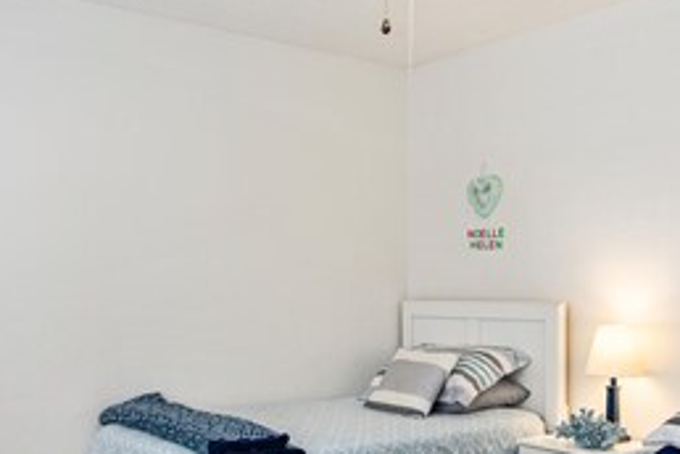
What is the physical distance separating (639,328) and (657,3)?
1.38 m

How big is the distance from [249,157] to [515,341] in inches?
62.1

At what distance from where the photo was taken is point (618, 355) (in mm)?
3563

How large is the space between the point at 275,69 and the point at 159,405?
1.82 m

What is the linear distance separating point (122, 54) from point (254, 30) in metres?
0.70

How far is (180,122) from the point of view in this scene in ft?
12.8

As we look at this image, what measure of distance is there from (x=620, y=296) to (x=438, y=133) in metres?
1.38

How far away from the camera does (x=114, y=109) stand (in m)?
3.66

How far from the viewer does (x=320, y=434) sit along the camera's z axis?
10.8 ft

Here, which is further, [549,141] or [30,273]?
[549,141]

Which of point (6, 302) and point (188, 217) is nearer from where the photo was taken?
point (6, 302)

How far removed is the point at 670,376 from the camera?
11.9ft

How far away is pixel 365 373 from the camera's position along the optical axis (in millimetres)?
4545

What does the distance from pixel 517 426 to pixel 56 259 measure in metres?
2.15

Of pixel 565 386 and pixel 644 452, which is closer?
pixel 644 452

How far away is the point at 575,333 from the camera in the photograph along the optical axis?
13.2ft

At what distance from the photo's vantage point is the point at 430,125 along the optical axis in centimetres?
476

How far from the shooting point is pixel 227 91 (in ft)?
13.4

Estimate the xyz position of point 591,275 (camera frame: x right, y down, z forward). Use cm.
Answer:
(112, 24, 397)

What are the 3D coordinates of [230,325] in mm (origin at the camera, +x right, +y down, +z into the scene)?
(-544, 487, 3987)

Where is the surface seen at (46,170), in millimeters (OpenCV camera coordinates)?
(-1258, -241, 3423)
